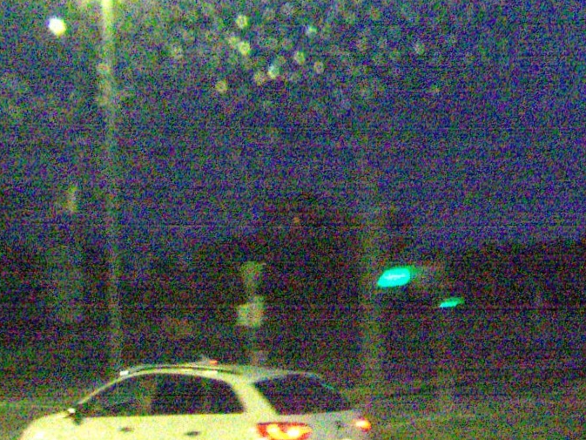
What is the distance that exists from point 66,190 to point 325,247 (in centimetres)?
3724

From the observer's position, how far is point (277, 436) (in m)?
7.29

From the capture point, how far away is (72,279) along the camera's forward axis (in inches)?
1504

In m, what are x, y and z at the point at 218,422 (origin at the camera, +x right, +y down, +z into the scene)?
(-0.66, 1.76, 7.74)

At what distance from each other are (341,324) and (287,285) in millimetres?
15482

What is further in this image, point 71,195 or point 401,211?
point 71,195

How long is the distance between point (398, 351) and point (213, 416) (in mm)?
50221

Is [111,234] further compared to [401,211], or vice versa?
[111,234]

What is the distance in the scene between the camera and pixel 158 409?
8242 millimetres

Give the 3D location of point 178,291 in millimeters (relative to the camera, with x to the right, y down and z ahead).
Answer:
(-6176, 3816, 47969)

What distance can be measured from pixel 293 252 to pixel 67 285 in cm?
2554

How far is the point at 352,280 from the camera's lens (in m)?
65.2

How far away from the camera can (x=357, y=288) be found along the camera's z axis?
206 ft

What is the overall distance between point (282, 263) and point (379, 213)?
1734 inches

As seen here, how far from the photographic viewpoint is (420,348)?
5913 centimetres

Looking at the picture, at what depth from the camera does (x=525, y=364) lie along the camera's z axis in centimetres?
4355

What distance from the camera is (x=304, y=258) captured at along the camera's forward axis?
64.8 metres

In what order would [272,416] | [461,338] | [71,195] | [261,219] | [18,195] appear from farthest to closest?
[461,338] > [261,219] > [18,195] > [71,195] > [272,416]

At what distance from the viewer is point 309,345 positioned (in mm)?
55536

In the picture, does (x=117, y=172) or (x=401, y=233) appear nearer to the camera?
(x=401, y=233)

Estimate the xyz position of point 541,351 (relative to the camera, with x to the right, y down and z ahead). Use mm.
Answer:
(16307, 8161, 54139)

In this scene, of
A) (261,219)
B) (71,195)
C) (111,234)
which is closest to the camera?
(111,234)

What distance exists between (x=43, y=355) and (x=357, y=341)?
83.1 ft
